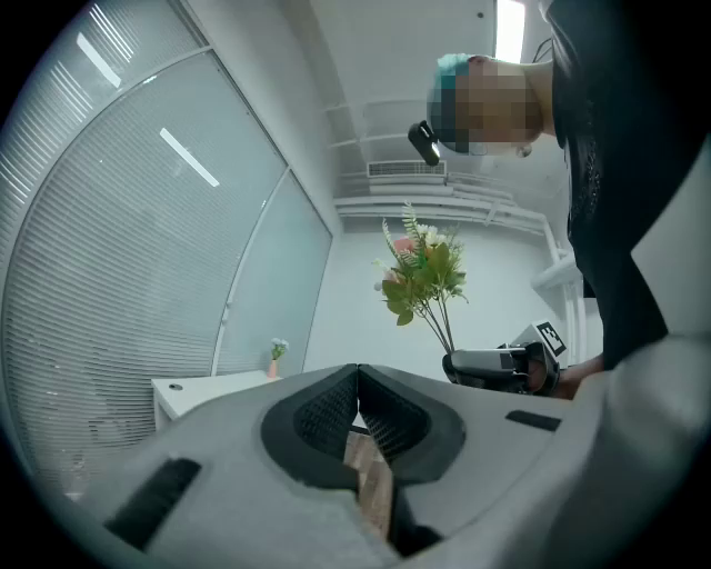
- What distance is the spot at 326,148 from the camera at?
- 5.7 feet
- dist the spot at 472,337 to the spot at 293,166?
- 8.3 feet
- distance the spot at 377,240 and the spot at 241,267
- 5.9 feet
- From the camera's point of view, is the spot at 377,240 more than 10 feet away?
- nope
